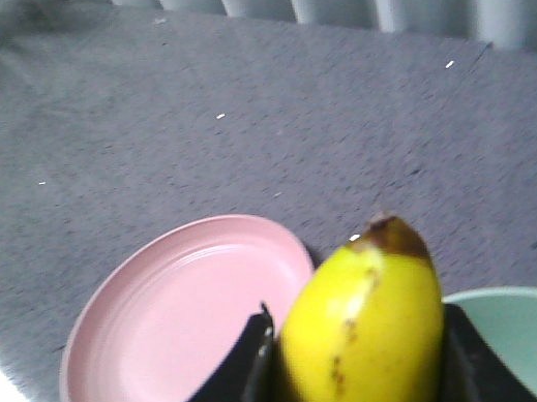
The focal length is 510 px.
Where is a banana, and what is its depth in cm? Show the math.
Location: (360, 342)
Endpoints: (280, 337), (440, 349)
Apparent span = √((440 − 280)² + (349 − 337)²) = 160 px
Real span ≈ 3.0 cm
Distance = focal length × real span / apparent span = 510 × 3.0 / 160 = 9.6 cm
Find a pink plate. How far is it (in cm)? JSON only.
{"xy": [167, 316], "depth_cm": 41.9}
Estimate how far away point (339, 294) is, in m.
0.096
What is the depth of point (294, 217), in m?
0.462
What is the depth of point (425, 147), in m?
0.480
